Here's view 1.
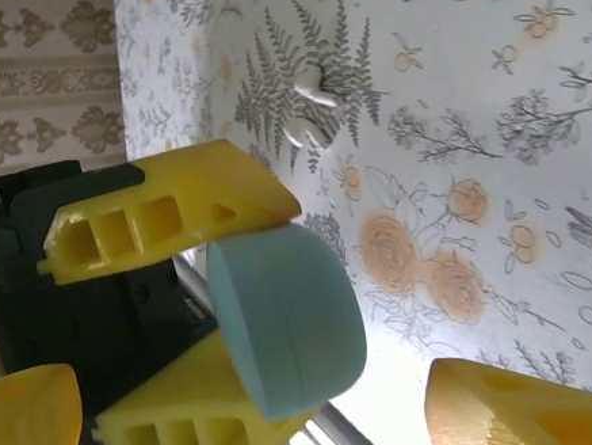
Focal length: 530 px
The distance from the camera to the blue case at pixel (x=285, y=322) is 10.6 centimeters.
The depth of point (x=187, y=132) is 47.0 centimeters.
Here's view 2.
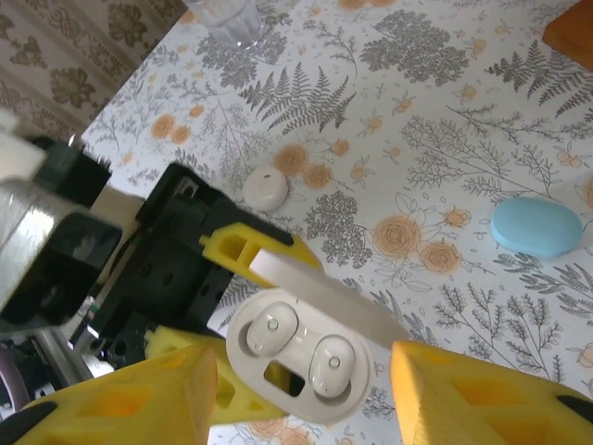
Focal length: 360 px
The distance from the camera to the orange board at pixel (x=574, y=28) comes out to 32.4 centimeters.
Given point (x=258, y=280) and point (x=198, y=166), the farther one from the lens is point (x=198, y=166).
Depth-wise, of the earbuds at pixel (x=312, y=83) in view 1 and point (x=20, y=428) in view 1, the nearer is point (x=20, y=428) in view 1.
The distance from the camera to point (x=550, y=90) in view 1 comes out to 17.6 centimeters.
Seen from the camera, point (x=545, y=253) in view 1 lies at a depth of 19.0 centimeters.
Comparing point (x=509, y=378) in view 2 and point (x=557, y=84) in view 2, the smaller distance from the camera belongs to point (x=509, y=378) in view 2.
